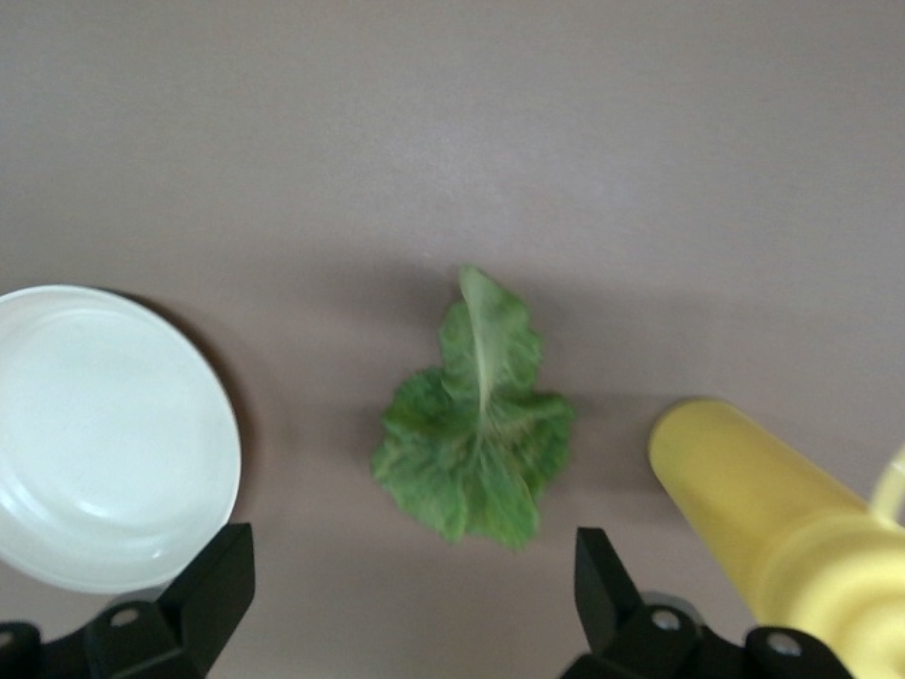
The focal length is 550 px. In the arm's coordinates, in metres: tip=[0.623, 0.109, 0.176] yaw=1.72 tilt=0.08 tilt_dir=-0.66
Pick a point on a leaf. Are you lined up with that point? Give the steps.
Leaf: pixel (475, 444)
Spot straight below the gripper: (451, 395)
Offset right in the image ≈ 0.015 m
Offset up in the image ≈ -0.031 m
Image right, in the arm's axes = (cos(yaw), sin(yaw)) = (cos(1.72), sin(1.72)) = (-0.149, 0.989)
Image up, in the arm's axes = (-sin(yaw), cos(yaw)) = (-0.989, -0.149)
Move = offset right * image right + offset up * image up = 0.015 * (-0.149, 0.989) + (-0.031) * (-0.989, -0.149) = (0.028, 0.019) m
Goal = tip + move = (0.623, 0.109) + (0.028, 0.019) = (0.651, 0.128) m
Distance to move = sqrt(0.028^2 + 0.019^2) = 0.034 m
Lined up (within 0.02 m)? 0.034 >= 0.02, so no
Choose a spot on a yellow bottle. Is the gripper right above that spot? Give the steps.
Yellow bottle: pixel (812, 559)
Spot straight below the gripper: (451, 395)
Offset right in the image ≈ 0.133 m
Offset up in the image ≈ -0.021 m
Image right, in the arm's axes = (cos(yaw), sin(yaw)) = (cos(1.72), sin(1.72)) = (-0.149, 0.989)
Image up, in the arm's axes = (-sin(yaw), cos(yaw)) = (-0.989, -0.149)
Move = offset right * image right + offset up * image up = 0.133 * (-0.149, 0.989) + (-0.021) * (-0.989, -0.149) = (0.001, 0.135) m
Goal = tip + move = (0.623, 0.109) + (0.001, 0.135) = (0.624, 0.244) m
Distance to move = sqrt(0.001^2 + 0.135^2) = 0.135 m
Lined up (within 0.02 m)? 0.135 >= 0.02, so no
